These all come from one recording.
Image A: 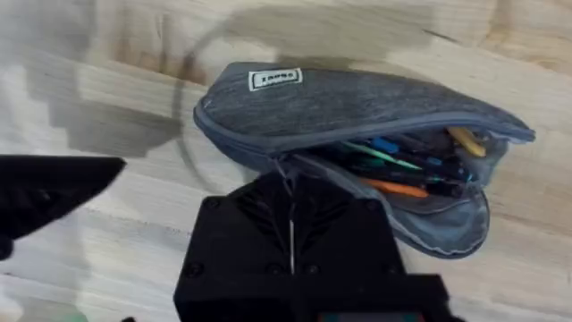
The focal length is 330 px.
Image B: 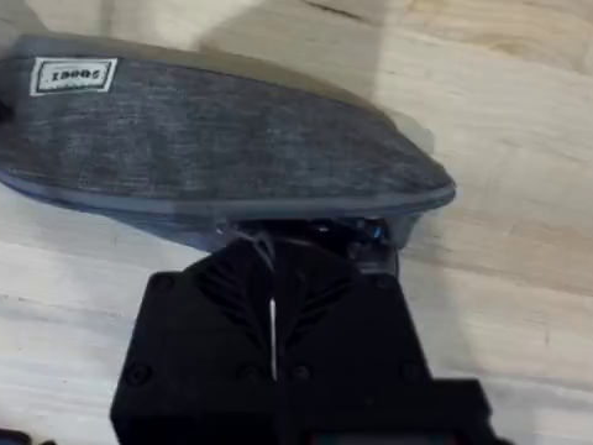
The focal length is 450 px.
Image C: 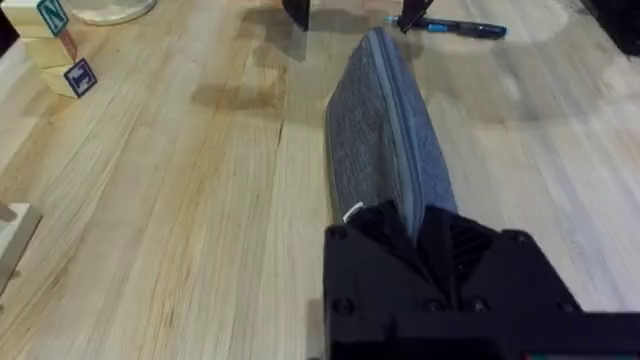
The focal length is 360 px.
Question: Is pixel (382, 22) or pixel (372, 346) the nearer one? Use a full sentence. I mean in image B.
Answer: Pixel (382, 22) and pixel (372, 346) differ in depth, and the closer of them is pixel (372, 346).

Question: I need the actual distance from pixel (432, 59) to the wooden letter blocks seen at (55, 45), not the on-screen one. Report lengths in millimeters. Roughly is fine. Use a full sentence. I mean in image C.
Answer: Measured point to point, pixel (432, 59) and the wooden letter blocks seen at (55, 45) are 370 mm apart.

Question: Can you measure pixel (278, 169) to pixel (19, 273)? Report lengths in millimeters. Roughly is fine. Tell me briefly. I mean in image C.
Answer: Between pixel (278, 169) and pixel (19, 273), the distance is 197 mm.

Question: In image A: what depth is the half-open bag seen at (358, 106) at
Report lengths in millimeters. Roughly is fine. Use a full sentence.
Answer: Measured from the camera, the half-open bag seen at (358, 106) is 194 mm away.

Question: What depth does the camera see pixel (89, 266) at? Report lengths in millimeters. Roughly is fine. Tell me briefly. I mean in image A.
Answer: The picture puts pixel (89, 266) at a depth of 316 mm.

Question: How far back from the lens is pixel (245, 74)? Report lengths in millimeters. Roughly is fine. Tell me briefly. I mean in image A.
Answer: From the lens, pixel (245, 74) is about 234 mm away.

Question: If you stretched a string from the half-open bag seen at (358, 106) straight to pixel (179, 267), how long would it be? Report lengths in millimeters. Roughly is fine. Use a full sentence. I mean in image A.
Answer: The estimated distance from pixel (179, 267) to the half-open bag seen at (358, 106) is 239 mm.

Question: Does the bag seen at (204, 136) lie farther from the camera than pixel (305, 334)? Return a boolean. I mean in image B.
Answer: true

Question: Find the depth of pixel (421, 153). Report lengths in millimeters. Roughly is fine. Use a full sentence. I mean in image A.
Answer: The distance from the camera to pixel (421, 153) comes out to 261 mm.

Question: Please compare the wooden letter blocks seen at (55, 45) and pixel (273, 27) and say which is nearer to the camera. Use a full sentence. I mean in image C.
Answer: Depth-wise, of the wooden letter blocks seen at (55, 45) and pixel (273, 27), the nearer is the wooden letter blocks seen at (55, 45).

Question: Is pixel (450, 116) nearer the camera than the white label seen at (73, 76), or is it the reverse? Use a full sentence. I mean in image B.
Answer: Of the white label seen at (73, 76) and pixel (450, 116), the one nearer the lens is the white label seen at (73, 76).

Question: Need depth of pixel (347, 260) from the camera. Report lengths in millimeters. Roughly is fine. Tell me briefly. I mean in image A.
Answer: Measured from the camera, pixel (347, 260) is 109 mm away.

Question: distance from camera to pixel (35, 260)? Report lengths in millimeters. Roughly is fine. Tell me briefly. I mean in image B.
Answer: The camera sees pixel (35, 260) at a depth of 293 mm.

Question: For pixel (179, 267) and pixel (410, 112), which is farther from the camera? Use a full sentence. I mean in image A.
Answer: Of pixel (179, 267) and pixel (410, 112), the more distant from the viewpoint is pixel (179, 267).

